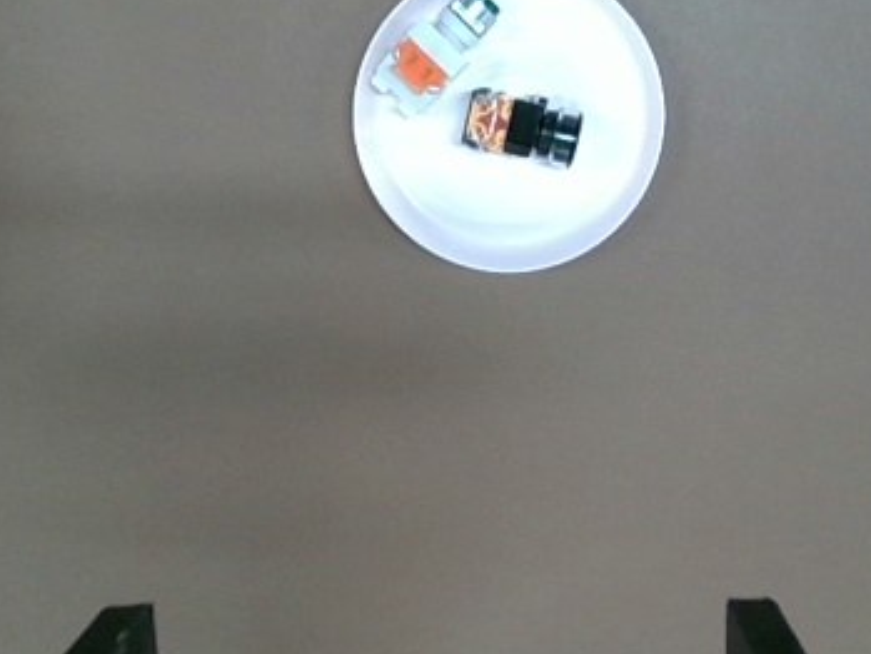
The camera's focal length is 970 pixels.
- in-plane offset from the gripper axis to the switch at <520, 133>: 2.4 centimeters right, 9.1 centimeters up.
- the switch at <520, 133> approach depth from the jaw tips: 40.9 centimeters.
